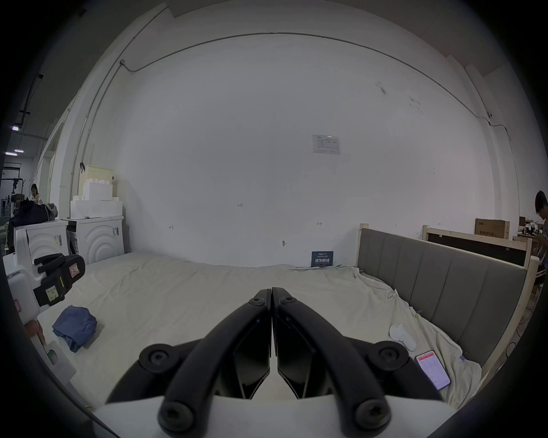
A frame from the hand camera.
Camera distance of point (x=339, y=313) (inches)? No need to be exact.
22 inches
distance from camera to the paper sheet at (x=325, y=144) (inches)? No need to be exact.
46 inches
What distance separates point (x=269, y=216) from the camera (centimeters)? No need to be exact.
122 centimeters
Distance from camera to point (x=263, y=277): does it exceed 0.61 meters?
yes
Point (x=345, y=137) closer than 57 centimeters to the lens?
no
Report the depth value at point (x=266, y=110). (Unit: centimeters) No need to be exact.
117 centimeters
